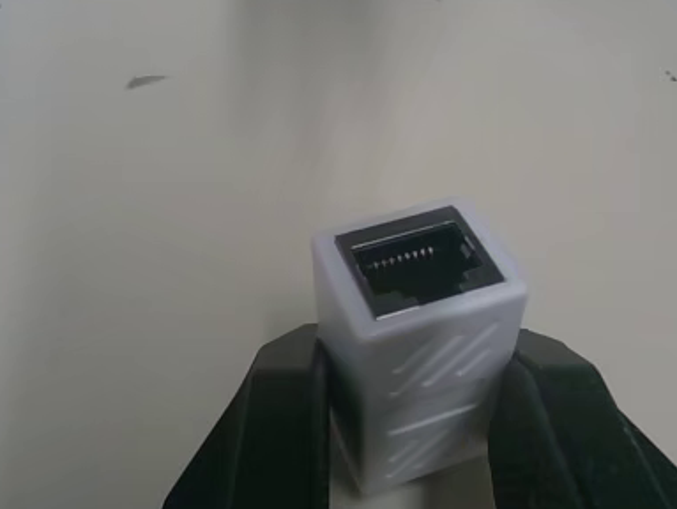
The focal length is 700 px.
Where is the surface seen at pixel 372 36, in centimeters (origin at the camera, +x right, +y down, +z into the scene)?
(0.7, -4.5, 14.4)

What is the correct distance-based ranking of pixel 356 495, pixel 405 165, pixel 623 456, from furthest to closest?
pixel 405 165 > pixel 356 495 > pixel 623 456

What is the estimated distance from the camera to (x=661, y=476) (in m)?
0.06

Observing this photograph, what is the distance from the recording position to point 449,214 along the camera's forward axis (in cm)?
8.5

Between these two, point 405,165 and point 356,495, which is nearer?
point 356,495

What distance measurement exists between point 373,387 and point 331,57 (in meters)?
0.08

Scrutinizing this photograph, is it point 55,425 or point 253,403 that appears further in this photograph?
point 55,425

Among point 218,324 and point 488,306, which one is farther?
point 218,324

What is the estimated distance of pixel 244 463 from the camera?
0.07m

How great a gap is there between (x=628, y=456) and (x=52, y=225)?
0.312ft

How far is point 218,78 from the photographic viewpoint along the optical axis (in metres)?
0.14

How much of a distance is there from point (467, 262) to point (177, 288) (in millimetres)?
51

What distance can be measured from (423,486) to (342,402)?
0.02 metres

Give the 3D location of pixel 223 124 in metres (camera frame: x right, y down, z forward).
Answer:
(-0.021, -0.024, 0.131)

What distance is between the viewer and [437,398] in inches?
3.30

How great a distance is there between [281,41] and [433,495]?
0.305 ft

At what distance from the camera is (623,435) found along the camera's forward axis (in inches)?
2.66

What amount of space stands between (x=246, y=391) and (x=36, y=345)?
0.153ft

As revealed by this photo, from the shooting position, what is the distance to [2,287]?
111 millimetres

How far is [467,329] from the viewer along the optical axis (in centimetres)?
7.7

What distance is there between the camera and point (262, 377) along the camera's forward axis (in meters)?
0.08

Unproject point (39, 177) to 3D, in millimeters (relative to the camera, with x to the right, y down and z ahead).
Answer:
(-52, -13, 123)

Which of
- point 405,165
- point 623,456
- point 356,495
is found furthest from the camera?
point 405,165
